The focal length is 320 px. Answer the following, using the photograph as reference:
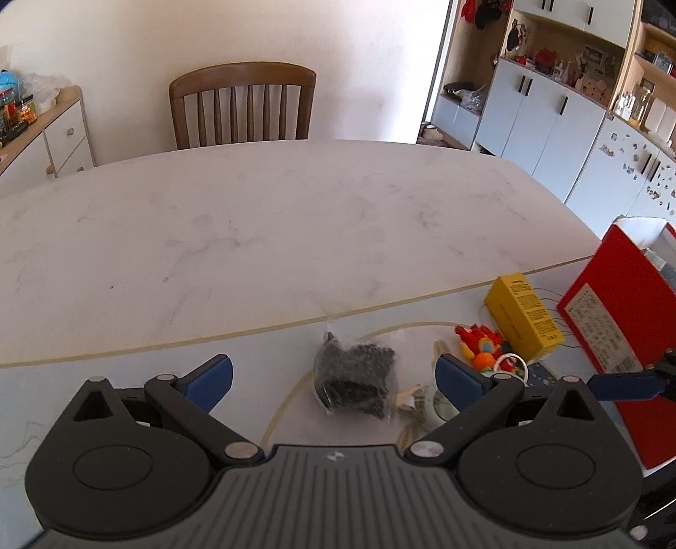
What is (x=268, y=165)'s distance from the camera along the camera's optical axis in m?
0.349

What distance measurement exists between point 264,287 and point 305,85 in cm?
84.9

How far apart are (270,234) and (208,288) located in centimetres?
7.6

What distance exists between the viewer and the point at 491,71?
6.455ft

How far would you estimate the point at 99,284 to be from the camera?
0.674 feet

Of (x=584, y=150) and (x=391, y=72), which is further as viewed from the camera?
(x=584, y=150)

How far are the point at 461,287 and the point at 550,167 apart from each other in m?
2.078

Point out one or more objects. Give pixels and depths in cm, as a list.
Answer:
- dark bag [353, 380]: 15.6 cm
- wooden chair [243, 75]: 76.1 cm

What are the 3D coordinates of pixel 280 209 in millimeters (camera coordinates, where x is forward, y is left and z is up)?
(294, 53, 68)

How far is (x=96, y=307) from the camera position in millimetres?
191

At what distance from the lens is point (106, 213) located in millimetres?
264

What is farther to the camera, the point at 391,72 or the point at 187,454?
the point at 391,72

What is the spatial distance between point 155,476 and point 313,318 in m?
0.172

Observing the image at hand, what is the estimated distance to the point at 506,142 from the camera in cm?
195.7

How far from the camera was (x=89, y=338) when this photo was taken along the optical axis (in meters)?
0.173

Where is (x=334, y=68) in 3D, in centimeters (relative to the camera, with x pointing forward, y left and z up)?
(90.1, 0.4, 72.1)

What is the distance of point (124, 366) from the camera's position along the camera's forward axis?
16.6cm

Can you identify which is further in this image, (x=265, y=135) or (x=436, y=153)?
(x=265, y=135)
